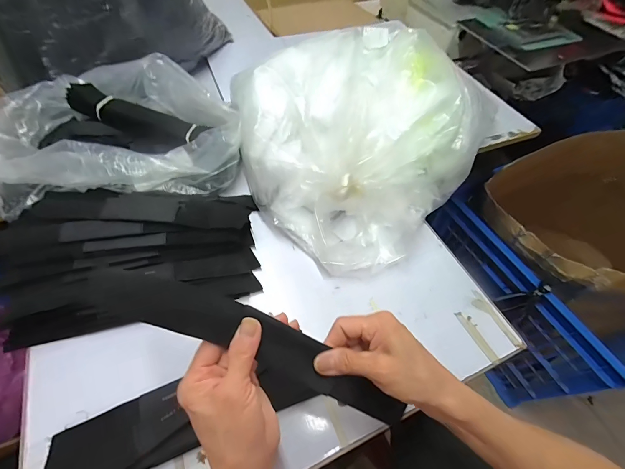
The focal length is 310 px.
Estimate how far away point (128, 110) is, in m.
0.547
